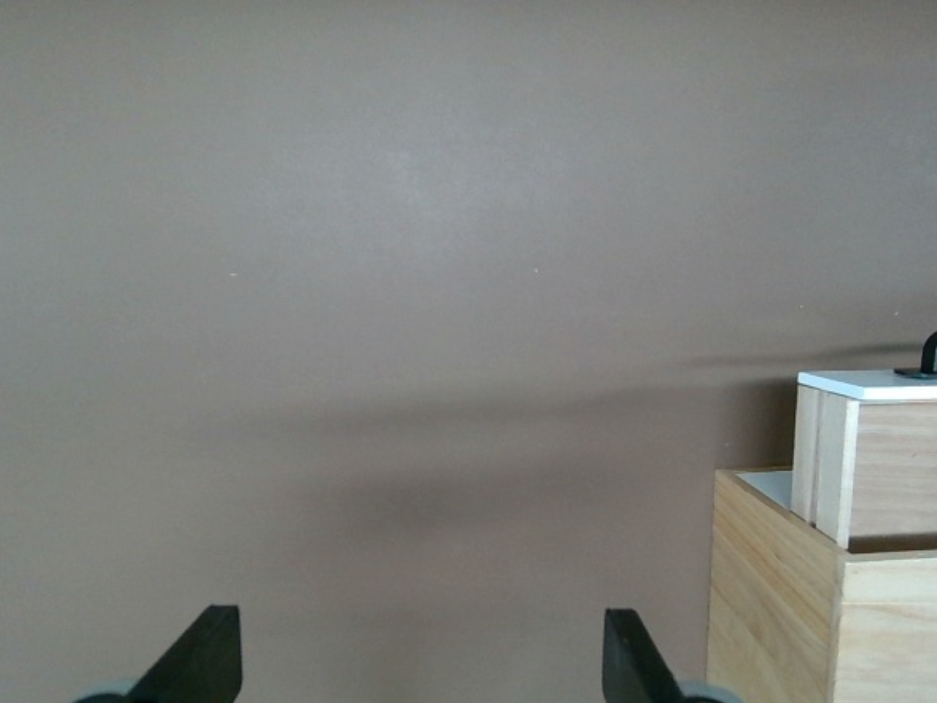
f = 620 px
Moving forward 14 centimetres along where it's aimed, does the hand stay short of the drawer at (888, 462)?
yes
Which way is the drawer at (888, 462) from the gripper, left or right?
right
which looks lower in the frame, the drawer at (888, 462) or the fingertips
the fingertips
